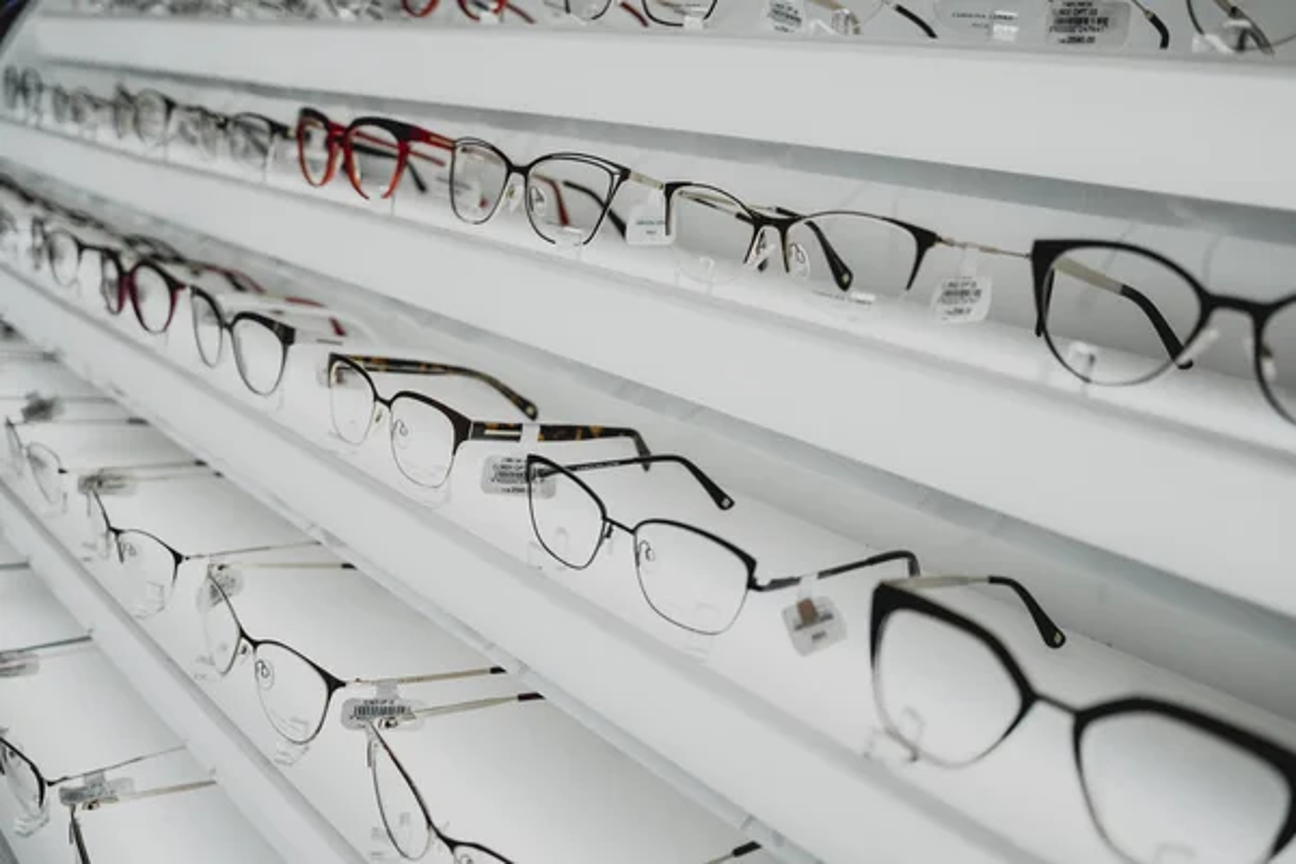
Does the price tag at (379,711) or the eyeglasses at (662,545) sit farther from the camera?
price tag

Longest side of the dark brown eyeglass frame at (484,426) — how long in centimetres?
14.7

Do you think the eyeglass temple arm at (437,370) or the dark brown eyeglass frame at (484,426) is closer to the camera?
dark brown eyeglass frame

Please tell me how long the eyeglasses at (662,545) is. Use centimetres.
15.1

